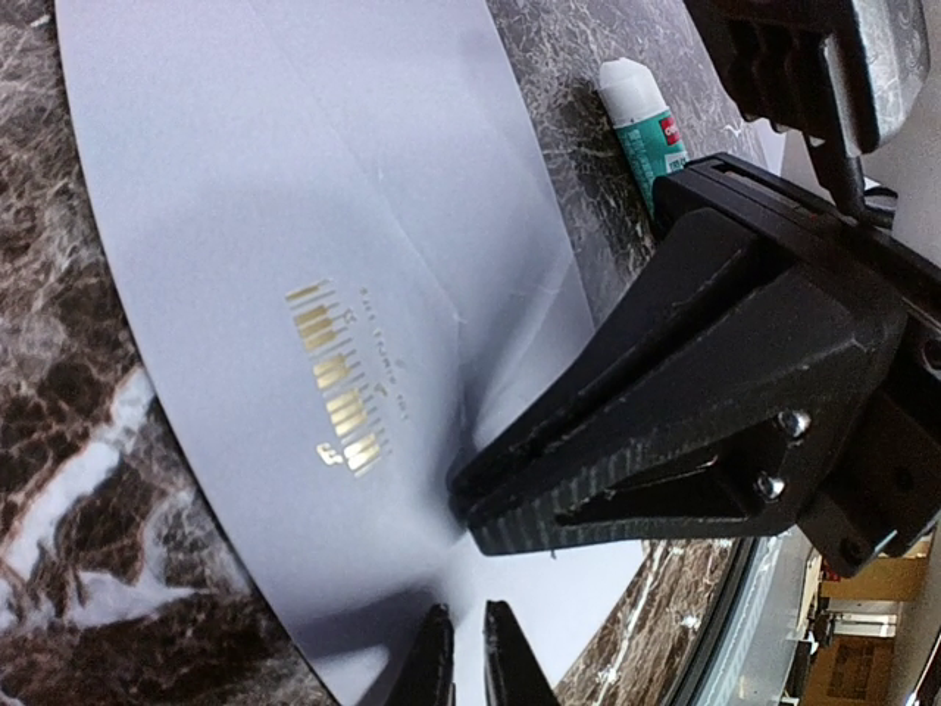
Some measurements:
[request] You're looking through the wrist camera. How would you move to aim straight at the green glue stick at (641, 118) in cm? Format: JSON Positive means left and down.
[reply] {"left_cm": -6.2, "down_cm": -10.0}
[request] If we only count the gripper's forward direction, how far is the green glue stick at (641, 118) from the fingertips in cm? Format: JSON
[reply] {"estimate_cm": 11.7}
